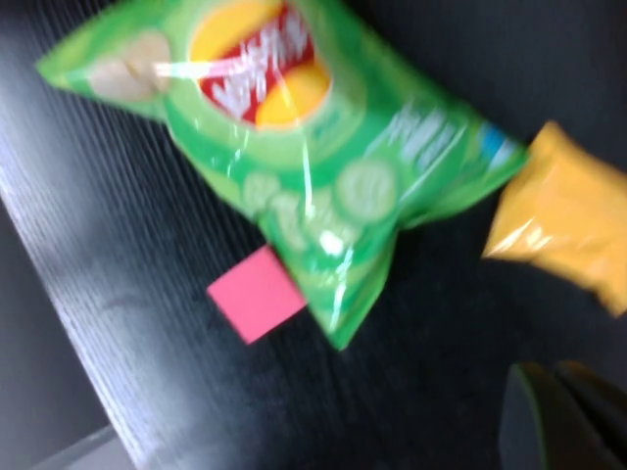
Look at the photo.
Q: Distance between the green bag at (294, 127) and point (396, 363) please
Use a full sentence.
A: The Euclidean distance from the green bag at (294, 127) to point (396, 363) measures 144 millimeters.
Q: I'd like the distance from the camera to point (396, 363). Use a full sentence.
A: By my estimate, point (396, 363) is 324 millimeters from the camera.
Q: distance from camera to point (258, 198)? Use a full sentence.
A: Seen from the camera, point (258, 198) lies at a depth of 277 millimeters.
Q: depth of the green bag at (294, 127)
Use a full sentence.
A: The camera is separated from the green bag at (294, 127) by 258 millimeters.
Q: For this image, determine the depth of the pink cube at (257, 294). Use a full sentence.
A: Measured from the camera, the pink cube at (257, 294) is 309 millimeters away.
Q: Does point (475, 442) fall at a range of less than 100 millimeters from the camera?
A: No.
